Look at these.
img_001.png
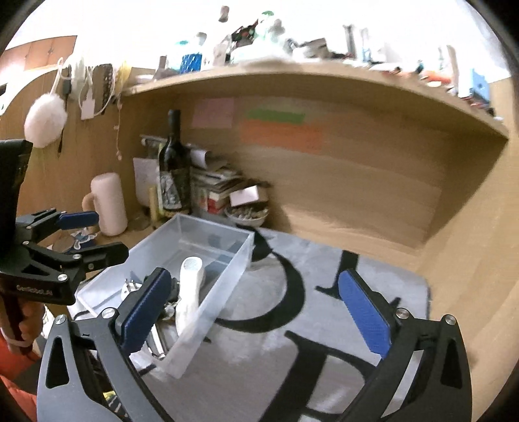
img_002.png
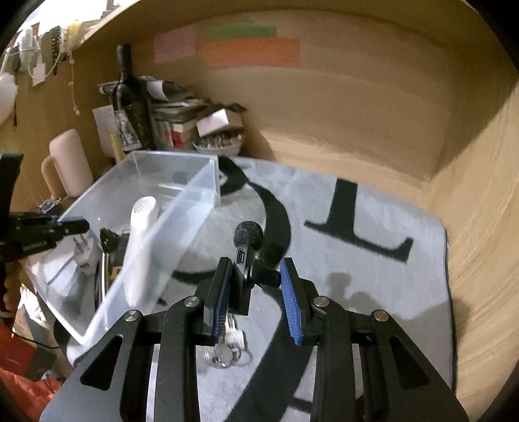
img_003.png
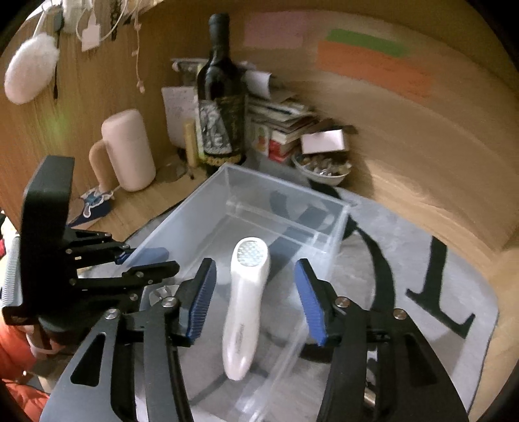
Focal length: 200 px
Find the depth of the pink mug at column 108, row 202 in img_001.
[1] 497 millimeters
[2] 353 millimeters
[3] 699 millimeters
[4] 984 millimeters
2
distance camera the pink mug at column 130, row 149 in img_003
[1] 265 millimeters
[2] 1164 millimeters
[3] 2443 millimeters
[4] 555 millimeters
1
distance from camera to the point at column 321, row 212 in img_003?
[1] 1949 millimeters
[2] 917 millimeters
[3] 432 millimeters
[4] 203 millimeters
4
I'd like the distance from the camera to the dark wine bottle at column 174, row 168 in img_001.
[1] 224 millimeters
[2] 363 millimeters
2
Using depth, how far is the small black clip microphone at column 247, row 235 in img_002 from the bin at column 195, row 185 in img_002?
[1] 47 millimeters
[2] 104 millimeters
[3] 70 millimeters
2
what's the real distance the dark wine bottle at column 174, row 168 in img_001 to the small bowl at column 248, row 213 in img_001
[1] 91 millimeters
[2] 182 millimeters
2
